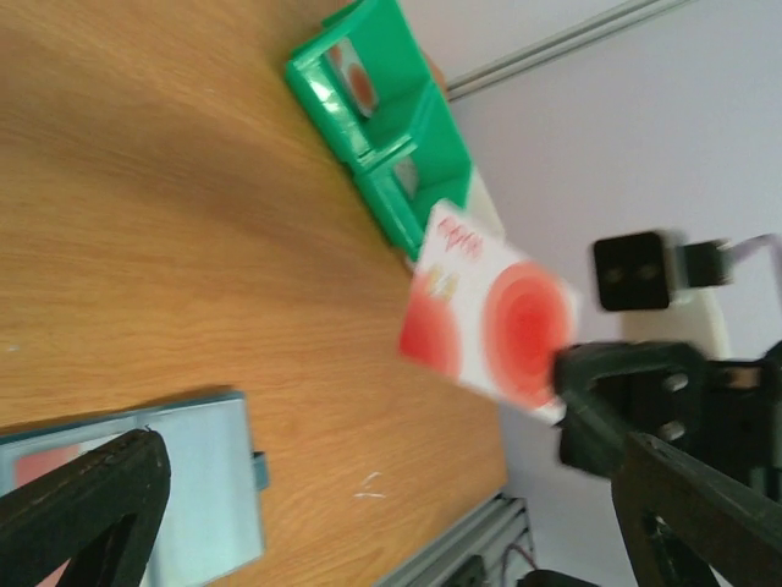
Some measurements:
- For the next grasp on the card at [490, 317], shift left or shift right?
- Right.
- Report the distance the card at [490, 317] lies ahead of the fingertips along the gripper's heading. Report lengths in cm.
- 7.4 centimeters.
